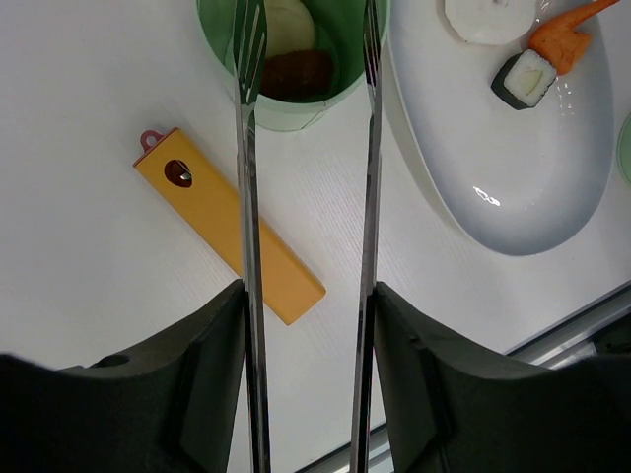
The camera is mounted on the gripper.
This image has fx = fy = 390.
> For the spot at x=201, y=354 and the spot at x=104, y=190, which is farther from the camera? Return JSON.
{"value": "spot at x=104, y=190"}
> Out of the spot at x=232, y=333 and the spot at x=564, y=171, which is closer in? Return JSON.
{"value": "spot at x=232, y=333"}
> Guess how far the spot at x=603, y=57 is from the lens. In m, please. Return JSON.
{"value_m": 0.348}
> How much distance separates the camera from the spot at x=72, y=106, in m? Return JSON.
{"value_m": 0.332}
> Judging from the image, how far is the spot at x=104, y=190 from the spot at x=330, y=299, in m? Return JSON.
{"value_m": 0.238}
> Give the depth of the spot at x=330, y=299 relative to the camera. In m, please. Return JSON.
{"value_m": 0.393}
